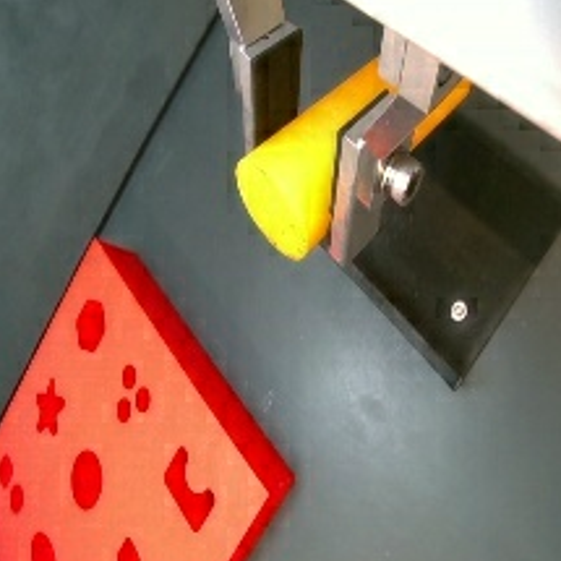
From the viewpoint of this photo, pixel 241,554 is 30 cm away.
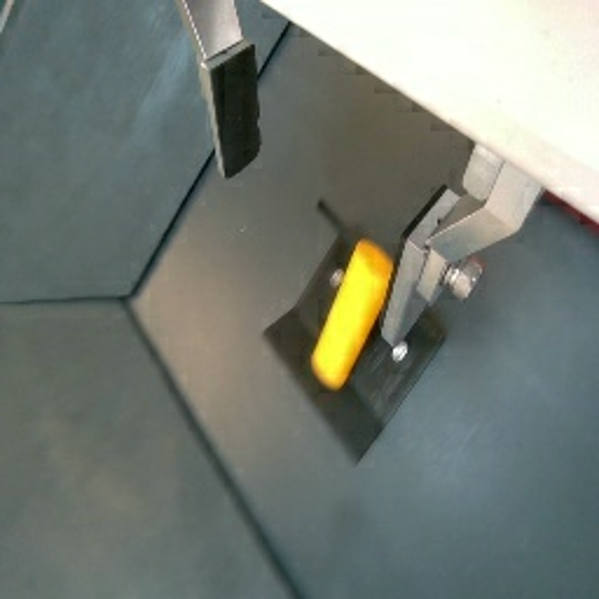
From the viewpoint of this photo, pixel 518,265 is 29 cm away.
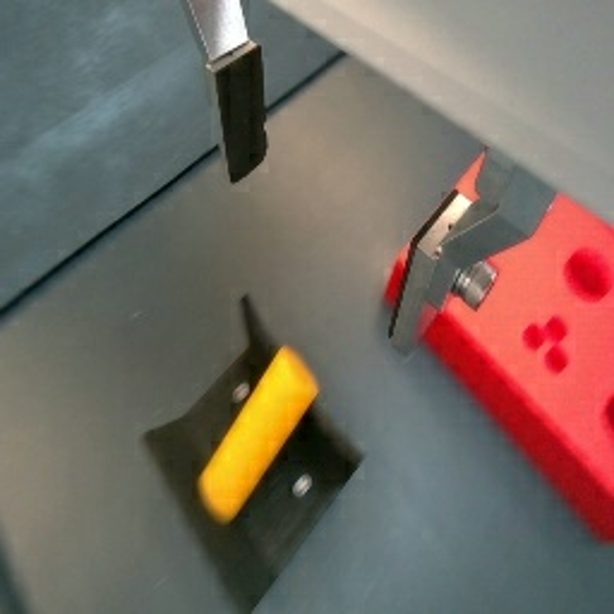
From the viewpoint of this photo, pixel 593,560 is 29 cm away.
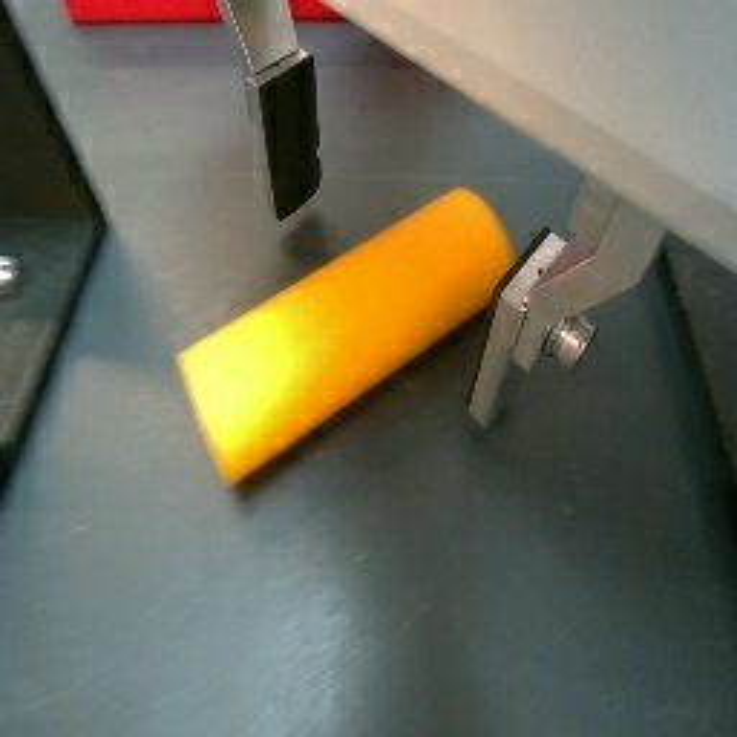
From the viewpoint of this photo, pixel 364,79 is 22 cm away.
